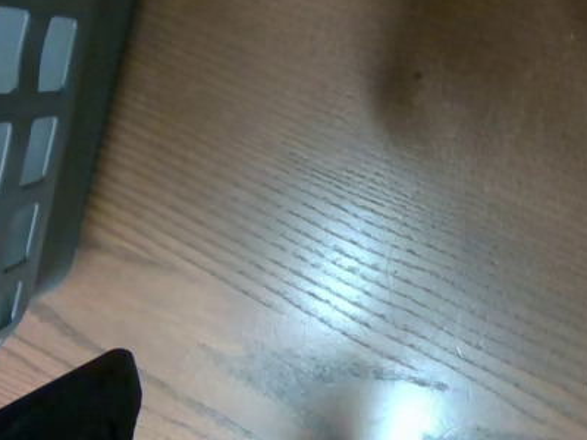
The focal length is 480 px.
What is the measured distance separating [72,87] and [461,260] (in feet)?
0.56

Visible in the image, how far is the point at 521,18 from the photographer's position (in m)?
0.17

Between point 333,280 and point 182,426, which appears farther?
point 182,426

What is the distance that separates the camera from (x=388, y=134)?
198mm

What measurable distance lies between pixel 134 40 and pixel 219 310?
0.429 feet

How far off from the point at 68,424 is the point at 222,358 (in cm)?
16.9

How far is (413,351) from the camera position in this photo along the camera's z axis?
21.8cm

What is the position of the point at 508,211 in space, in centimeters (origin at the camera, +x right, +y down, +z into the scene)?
(9.1, -0.3, 19.0)

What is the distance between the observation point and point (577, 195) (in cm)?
18.1

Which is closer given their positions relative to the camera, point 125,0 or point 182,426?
point 125,0

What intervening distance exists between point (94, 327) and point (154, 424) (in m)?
0.06

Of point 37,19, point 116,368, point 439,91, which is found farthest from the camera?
point 439,91

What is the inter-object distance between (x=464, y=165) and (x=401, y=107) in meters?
0.04

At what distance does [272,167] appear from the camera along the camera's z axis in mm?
217

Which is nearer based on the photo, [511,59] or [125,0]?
[511,59]

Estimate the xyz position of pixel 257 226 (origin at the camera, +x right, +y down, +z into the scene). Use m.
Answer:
(-0.016, 0.003, 0.226)

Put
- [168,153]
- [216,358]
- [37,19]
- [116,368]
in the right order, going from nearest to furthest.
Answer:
[116,368]
[37,19]
[168,153]
[216,358]

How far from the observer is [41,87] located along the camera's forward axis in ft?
0.57

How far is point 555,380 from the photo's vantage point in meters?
0.20

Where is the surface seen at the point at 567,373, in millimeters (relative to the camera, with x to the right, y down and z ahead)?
(123, 69, 199)

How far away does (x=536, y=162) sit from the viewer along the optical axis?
0.18 m

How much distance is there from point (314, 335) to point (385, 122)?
0.11 m

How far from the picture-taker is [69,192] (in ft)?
0.74
